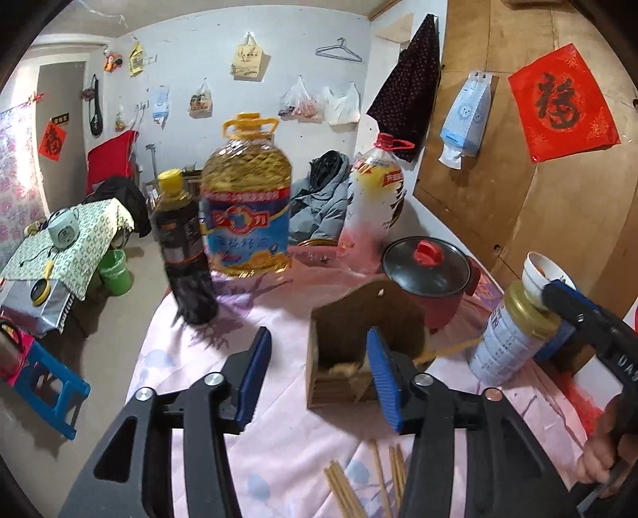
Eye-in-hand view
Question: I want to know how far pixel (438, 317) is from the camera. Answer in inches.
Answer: Roughly 15 in.

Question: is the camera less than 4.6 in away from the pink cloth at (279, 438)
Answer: No.

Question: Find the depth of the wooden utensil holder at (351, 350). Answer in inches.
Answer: Roughly 12 in.

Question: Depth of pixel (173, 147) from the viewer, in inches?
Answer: Roughly 74 in.

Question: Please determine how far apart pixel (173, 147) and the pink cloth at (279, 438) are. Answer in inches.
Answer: Roughly 102 in.

